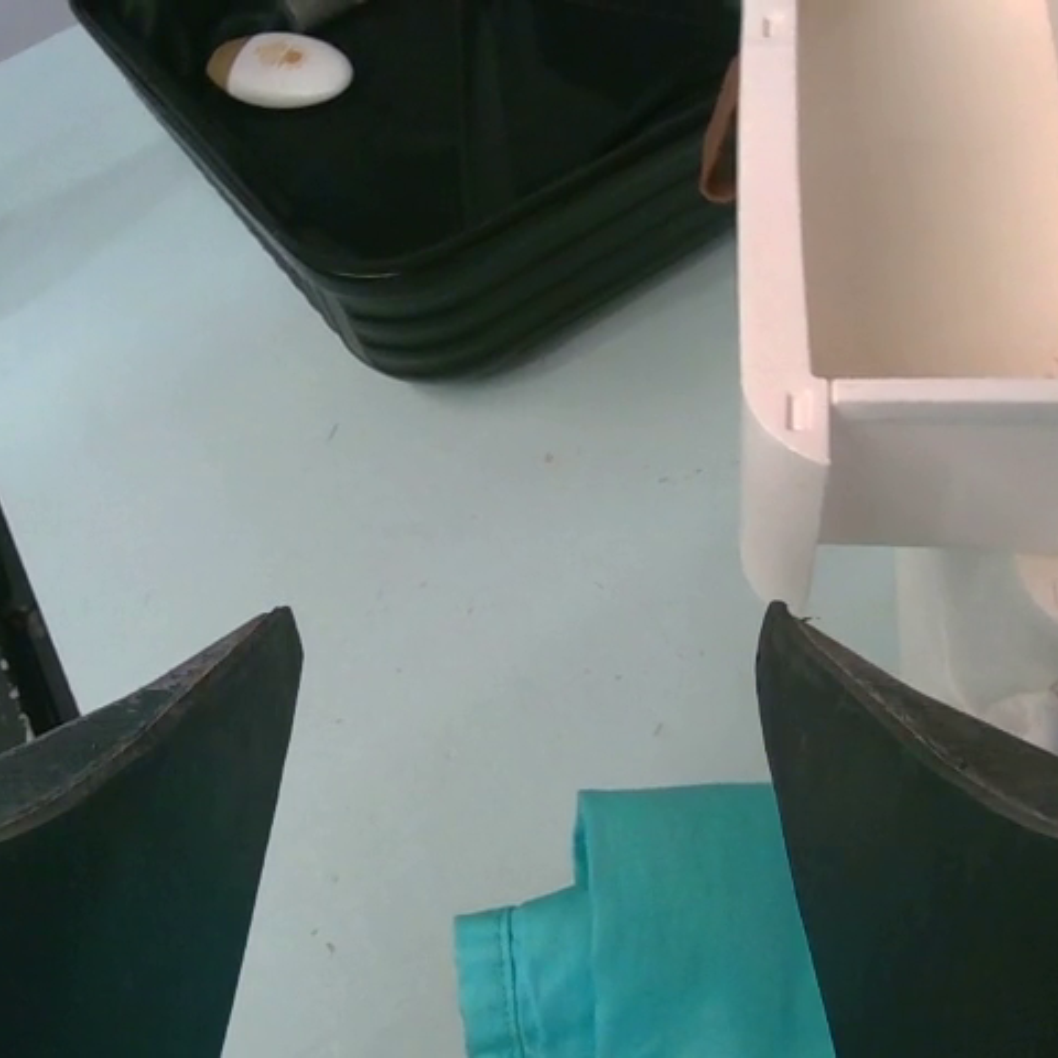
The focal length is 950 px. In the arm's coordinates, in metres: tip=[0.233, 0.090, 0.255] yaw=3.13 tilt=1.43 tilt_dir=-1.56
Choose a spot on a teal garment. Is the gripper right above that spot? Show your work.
Teal garment: pixel (646, 964)
Spot straight below the gripper: (577, 779)
Error right in the image ≈ 0.013 m
Error up in the image ≈ -0.039 m
Image right, in the arm's axes = (cos(yaw), sin(yaw)) = (cos(3.13), sin(3.13)) = (-1.000, 0.012)
Image up, in the arm's axes = (-sin(yaw), cos(yaw)) = (-0.012, -1.000)
Move = error right × image right + error up × image up = 0.013 × (-1.000, 0.012) + (-0.039) × (-0.012, -1.000) = (-0.013, 0.039) m
New position = tip + move = (0.233, 0.090) + (-0.013, 0.039) = (0.220, 0.129) m
Length of the move = √((-0.013)² + 0.039²) = 0.041 m
Lined up (within 0.02 m)? 0.041 ≥ 0.02, so no
